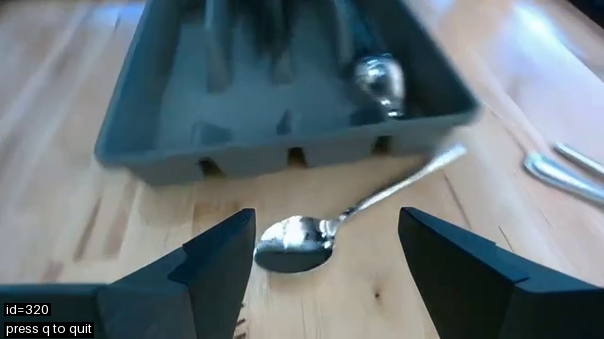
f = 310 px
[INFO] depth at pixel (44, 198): 22.0 cm
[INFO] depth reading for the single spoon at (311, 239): 17.9 cm
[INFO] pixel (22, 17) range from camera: 38.9 cm
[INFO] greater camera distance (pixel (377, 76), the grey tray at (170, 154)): pixel (377, 76)
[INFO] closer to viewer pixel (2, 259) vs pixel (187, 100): pixel (2, 259)
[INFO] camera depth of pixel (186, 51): 32.1 cm
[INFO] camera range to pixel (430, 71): 23.8 cm
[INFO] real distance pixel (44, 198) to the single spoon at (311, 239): 19.9 cm
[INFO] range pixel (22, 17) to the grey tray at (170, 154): 39.8 cm
